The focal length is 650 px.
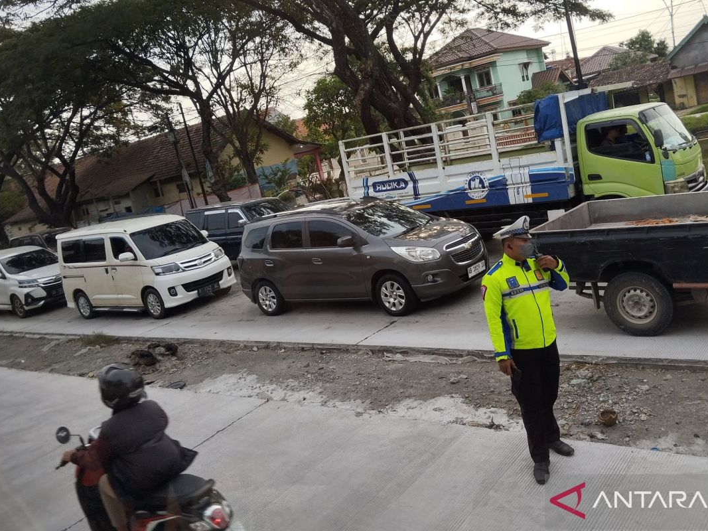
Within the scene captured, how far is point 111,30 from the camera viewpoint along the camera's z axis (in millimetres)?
21596

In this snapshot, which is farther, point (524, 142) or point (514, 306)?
point (524, 142)

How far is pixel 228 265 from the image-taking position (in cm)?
1325

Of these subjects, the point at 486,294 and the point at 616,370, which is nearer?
the point at 486,294

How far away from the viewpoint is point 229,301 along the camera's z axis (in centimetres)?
1312

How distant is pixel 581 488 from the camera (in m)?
4.11

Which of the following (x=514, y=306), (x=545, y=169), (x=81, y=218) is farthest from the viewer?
(x=81, y=218)

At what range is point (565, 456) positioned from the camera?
178 inches

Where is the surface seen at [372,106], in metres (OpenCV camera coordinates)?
(0.51, -4.36, 17.93)

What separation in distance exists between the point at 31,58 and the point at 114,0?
128 inches

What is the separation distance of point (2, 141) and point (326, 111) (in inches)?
502

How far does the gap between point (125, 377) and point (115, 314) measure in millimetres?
11683

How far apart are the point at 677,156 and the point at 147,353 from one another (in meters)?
8.20

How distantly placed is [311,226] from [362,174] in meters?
3.94

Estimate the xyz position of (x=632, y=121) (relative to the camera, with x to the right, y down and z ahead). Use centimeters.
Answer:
(416, -215, 969)

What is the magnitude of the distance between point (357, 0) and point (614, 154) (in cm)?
934

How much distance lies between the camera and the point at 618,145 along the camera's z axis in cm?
986

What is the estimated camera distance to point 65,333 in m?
13.3

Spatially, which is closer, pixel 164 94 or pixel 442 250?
pixel 442 250

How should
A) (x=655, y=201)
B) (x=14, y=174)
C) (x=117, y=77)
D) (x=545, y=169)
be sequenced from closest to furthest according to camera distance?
(x=655, y=201) < (x=545, y=169) < (x=117, y=77) < (x=14, y=174)

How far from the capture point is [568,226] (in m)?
7.80

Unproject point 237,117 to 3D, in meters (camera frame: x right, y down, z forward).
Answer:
(-4.66, -5.93, 26.27)

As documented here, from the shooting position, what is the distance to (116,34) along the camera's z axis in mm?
22223
